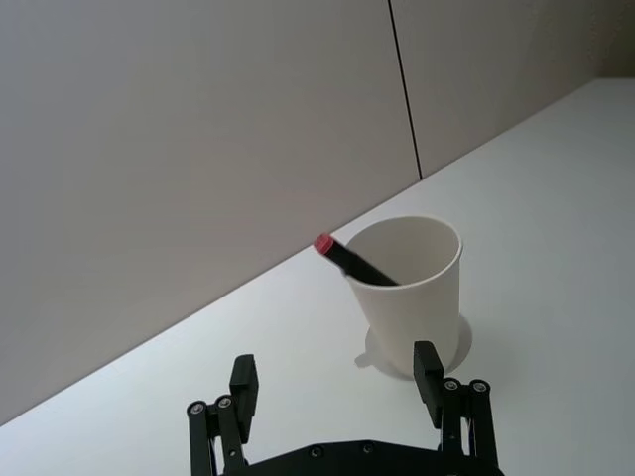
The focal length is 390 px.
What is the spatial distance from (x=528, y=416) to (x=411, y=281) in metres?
0.126

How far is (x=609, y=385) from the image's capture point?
0.267 m

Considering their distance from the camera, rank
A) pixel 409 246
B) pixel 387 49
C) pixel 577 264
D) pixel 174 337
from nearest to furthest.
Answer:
pixel 409 246, pixel 577 264, pixel 174 337, pixel 387 49

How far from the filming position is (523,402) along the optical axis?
0.273 meters

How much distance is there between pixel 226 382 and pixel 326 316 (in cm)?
11.7

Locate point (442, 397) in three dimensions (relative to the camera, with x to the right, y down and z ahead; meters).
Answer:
(0.049, 0.066, 0.154)

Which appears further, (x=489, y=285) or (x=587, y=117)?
(x=587, y=117)

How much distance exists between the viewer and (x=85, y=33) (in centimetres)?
33.3

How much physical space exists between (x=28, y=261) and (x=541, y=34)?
75.9 cm

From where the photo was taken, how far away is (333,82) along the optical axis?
0.469m

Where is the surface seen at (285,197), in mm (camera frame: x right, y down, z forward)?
(-42, -43, 488)

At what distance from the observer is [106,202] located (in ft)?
1.266

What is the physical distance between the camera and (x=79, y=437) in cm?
36.7

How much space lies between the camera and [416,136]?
22.12 inches

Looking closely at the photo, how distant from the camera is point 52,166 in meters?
0.352

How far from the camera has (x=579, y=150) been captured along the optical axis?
54.0 centimetres

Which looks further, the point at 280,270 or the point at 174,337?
the point at 280,270

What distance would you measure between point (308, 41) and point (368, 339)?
1.074 ft

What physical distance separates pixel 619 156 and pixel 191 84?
0.529 meters

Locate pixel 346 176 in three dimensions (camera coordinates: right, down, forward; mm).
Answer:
(37, -75, 525)

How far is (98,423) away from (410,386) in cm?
30.0

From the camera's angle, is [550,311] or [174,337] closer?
[550,311]

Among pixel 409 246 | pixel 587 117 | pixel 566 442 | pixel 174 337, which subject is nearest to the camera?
pixel 566 442
